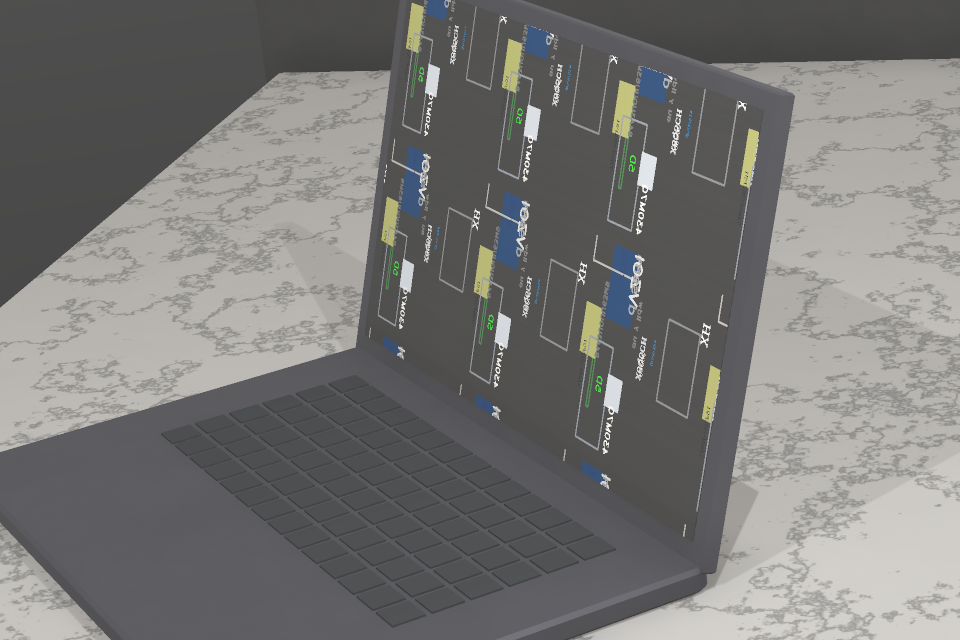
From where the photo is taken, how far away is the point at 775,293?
1432 millimetres

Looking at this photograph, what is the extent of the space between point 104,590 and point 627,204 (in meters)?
0.291

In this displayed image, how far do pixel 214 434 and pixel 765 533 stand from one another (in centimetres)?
29.9

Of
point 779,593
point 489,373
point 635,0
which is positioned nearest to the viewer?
point 779,593

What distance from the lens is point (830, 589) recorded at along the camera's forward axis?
1.102 m

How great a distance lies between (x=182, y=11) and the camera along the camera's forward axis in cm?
532.3

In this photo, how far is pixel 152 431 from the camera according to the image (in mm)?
1310

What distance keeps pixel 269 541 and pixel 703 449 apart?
8.29 inches

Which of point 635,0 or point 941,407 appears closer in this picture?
point 941,407

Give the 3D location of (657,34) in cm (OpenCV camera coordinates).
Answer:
(13.0, -20.9, 187.6)

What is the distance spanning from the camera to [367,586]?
3.677 ft

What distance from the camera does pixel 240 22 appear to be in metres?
5.186

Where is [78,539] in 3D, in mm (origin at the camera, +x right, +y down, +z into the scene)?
(-188, 103, 1199)

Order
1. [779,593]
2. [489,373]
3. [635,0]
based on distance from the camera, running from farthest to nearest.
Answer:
[635,0] → [489,373] → [779,593]

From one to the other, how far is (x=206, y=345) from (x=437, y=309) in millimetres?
193

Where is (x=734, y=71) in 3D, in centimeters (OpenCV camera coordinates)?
(18.3, -17.9, 184.8)

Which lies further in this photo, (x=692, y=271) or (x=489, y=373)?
(x=489, y=373)

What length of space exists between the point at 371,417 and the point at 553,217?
0.158 meters

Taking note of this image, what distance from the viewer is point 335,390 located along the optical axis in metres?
1.335

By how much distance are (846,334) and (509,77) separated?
0.822 feet

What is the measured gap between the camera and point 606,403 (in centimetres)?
117.1

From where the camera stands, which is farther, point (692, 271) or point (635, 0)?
point (635, 0)

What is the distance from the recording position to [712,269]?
3.600 ft
